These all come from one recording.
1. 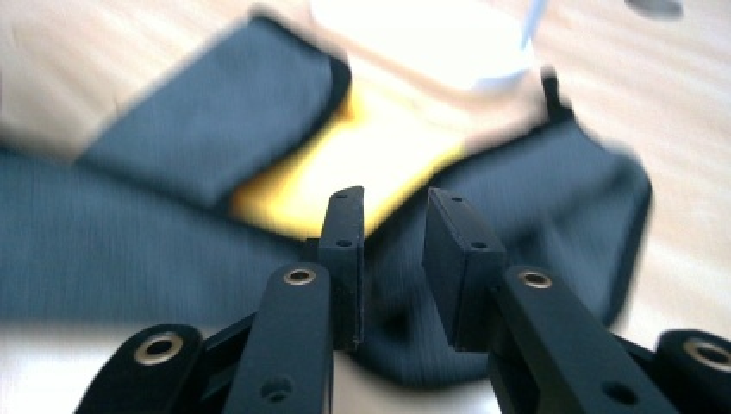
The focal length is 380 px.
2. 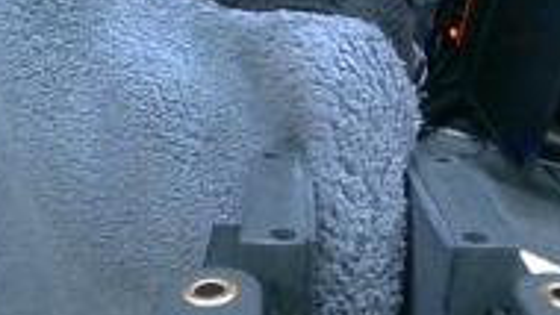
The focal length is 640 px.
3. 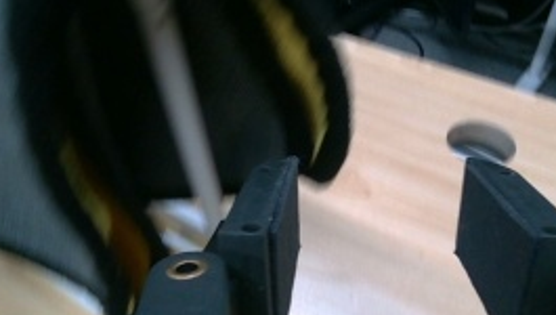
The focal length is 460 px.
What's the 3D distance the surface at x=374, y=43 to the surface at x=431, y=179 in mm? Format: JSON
{"estimate_mm": 1543}
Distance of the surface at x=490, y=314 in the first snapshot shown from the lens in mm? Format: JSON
{"estimate_mm": 74}
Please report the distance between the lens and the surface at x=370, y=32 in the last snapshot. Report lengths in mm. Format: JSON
{"estimate_mm": 1812}
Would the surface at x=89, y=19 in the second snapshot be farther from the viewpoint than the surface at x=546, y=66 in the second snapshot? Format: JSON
{"estimate": false}
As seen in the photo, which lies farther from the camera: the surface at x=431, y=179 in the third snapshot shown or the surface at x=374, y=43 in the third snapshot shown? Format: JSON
{"estimate": "surface at x=374, y=43 in the third snapshot shown"}
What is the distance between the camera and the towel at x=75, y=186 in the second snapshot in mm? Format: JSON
{"estimate_mm": 143}
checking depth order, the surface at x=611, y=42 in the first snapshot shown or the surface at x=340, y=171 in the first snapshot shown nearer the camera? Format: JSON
{"estimate": "surface at x=340, y=171 in the first snapshot shown"}
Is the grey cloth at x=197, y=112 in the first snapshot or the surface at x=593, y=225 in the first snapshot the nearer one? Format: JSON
{"estimate": "surface at x=593, y=225 in the first snapshot"}
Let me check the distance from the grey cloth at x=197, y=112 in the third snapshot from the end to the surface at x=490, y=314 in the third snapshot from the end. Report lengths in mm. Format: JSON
{"estimate_mm": 208}
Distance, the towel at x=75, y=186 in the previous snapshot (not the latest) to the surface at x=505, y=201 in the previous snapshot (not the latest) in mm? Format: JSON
{"estimate_mm": 1771}
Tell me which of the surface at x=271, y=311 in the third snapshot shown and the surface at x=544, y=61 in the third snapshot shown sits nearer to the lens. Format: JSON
{"estimate": "surface at x=271, y=311 in the third snapshot shown"}
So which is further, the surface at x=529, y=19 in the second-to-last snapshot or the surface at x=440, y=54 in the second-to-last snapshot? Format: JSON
{"estimate": "surface at x=440, y=54 in the second-to-last snapshot"}
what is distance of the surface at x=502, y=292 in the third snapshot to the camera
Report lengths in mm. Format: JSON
{"estimate_mm": 78}
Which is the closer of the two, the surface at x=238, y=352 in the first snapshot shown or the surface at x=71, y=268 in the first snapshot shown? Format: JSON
{"estimate": "surface at x=238, y=352 in the first snapshot shown"}
